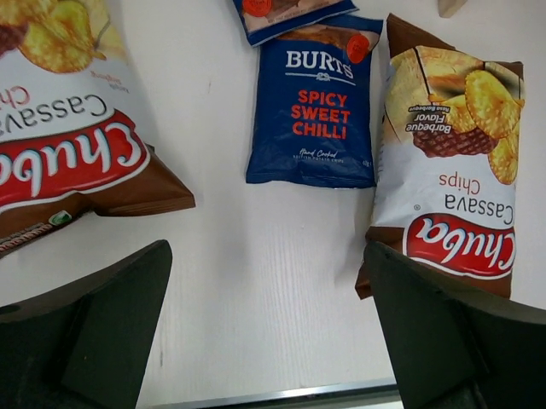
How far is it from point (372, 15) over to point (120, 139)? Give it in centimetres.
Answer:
32.0 cm
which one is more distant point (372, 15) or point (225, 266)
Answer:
point (372, 15)
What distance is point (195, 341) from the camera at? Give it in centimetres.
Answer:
32.1 cm
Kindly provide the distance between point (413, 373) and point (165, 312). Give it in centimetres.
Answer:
26.8 cm
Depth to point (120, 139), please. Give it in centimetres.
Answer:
26.7 cm
